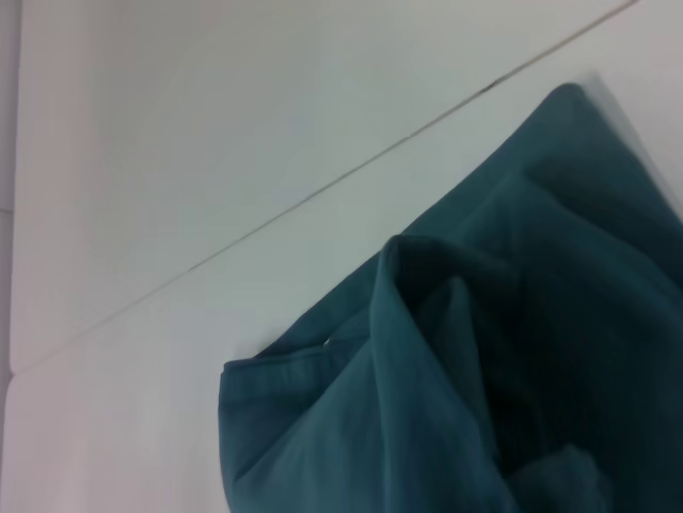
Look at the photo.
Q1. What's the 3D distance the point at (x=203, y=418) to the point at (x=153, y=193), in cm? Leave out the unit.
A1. 22.6

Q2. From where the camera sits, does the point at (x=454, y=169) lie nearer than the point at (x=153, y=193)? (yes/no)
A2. yes

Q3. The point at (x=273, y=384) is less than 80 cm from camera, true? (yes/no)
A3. yes

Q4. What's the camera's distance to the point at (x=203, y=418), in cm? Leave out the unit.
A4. 48.3

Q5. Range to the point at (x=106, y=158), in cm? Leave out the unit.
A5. 69.1

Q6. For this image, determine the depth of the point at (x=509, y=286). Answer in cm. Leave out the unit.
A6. 28.0

